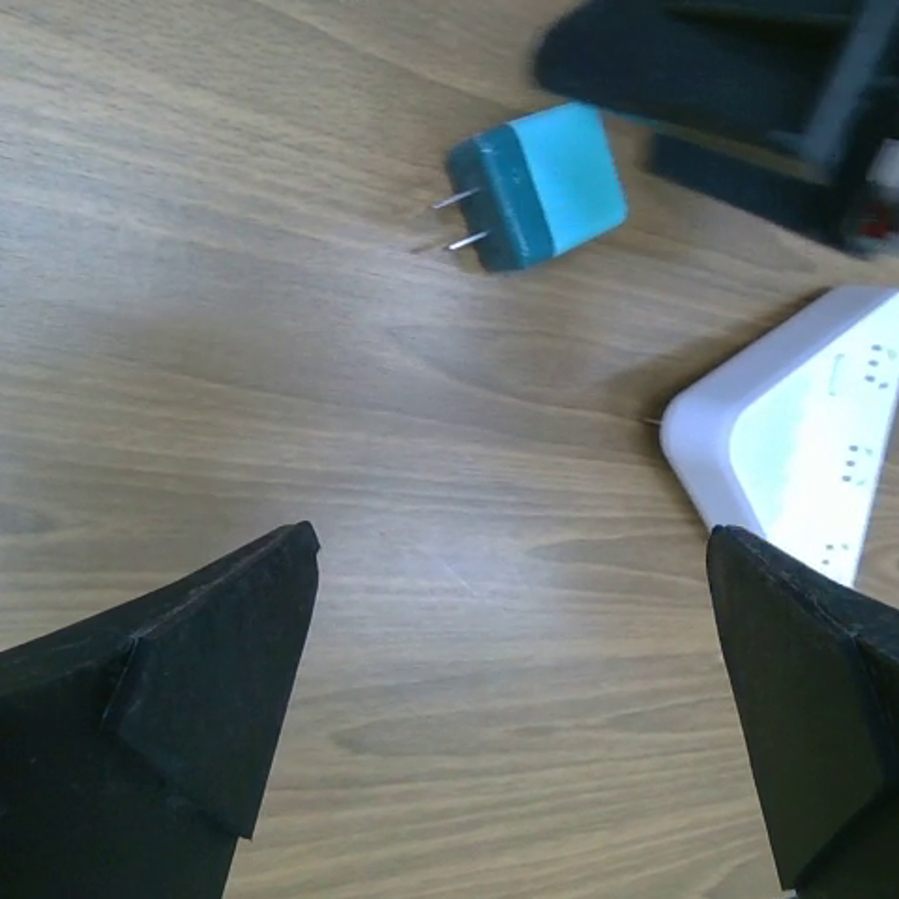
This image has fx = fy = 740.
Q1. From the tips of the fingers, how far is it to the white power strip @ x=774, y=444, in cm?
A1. 14.2 cm

